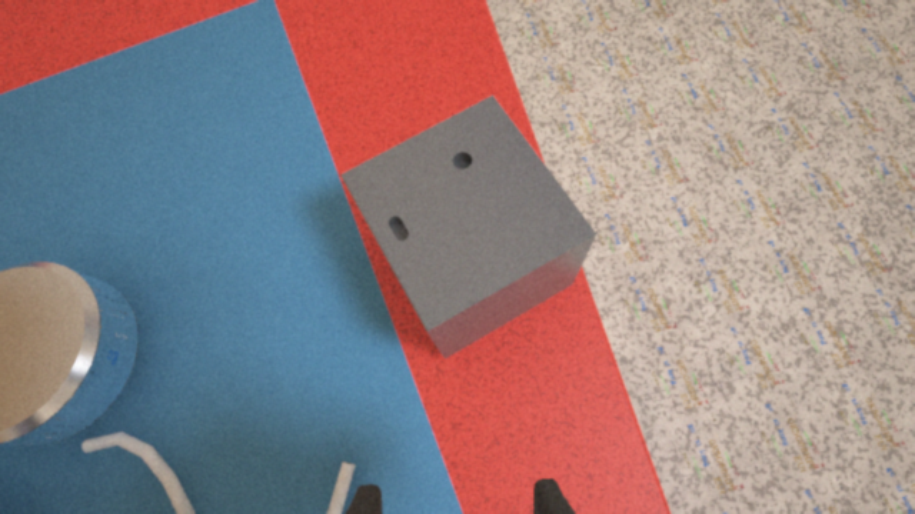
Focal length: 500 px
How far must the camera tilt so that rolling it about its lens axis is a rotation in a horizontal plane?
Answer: approximately 21 deg
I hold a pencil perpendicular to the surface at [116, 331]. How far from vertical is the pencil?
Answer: approximately 90 deg
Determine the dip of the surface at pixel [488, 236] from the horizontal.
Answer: approximately 0 deg
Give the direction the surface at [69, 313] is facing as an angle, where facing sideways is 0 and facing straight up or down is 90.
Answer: approximately 90 deg
